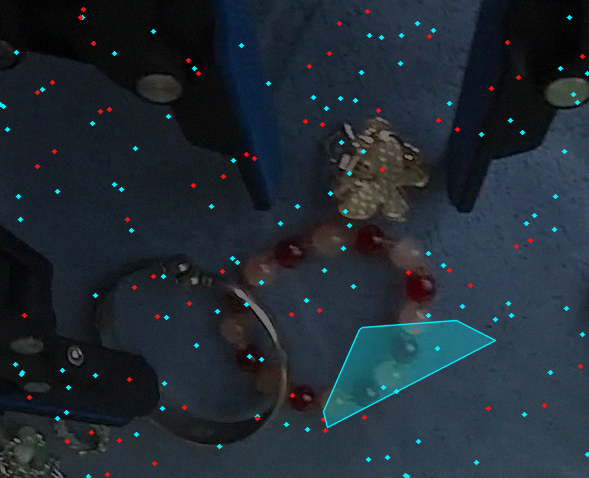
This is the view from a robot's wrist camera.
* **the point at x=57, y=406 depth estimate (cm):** 14
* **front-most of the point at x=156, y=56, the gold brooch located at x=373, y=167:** point at x=156, y=56
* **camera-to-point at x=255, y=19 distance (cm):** 12
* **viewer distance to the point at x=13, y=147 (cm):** 15
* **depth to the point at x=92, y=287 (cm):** 16
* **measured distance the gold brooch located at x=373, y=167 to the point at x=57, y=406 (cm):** 10
